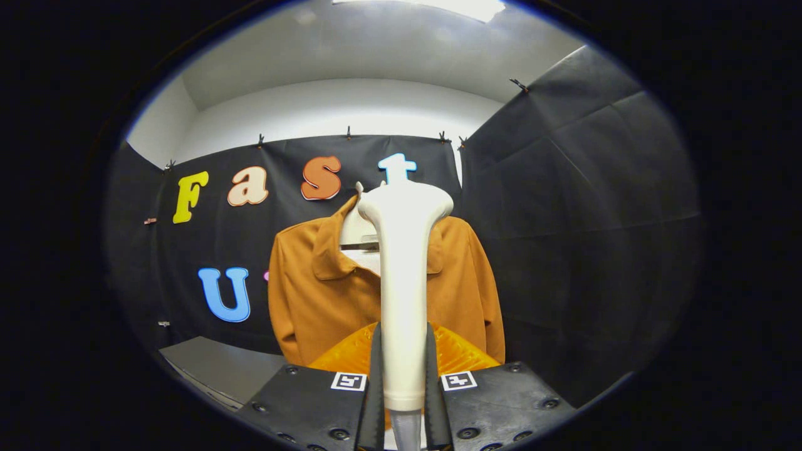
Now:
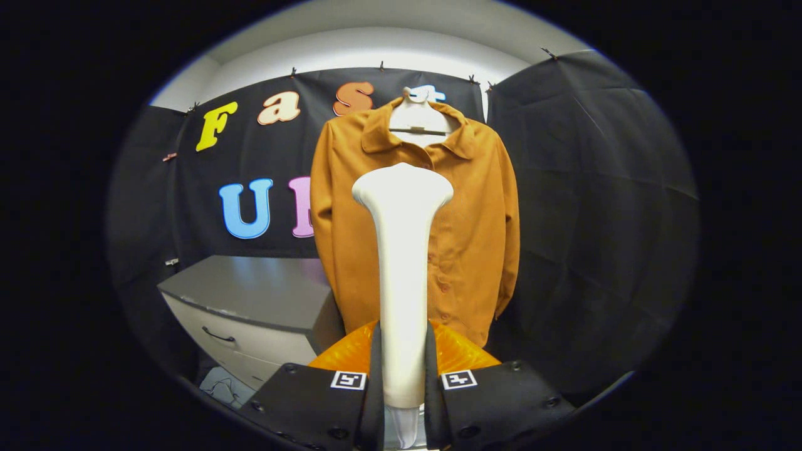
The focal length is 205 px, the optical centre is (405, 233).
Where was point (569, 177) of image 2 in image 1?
[556, 241]
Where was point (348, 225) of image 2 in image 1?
[313, 347]
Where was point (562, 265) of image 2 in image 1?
[558, 333]
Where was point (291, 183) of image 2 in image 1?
[265, 275]
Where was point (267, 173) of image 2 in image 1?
[241, 262]
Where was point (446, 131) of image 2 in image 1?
hidden
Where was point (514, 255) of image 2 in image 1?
[498, 349]
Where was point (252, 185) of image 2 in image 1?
[228, 273]
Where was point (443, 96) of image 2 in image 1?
[414, 165]
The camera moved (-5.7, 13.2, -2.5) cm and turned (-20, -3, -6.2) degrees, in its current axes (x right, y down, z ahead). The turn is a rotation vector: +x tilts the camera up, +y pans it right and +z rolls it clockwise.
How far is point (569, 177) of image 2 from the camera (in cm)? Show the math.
Match in image 1: (556, 241)
Lens distortion: too large to triangulate
Depth by eye ≈ 54.1 cm
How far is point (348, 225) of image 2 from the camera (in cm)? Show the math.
Match in image 1: (313, 347)
Lens distortion: too large to triangulate
Depth by eye ≈ 36.7 cm
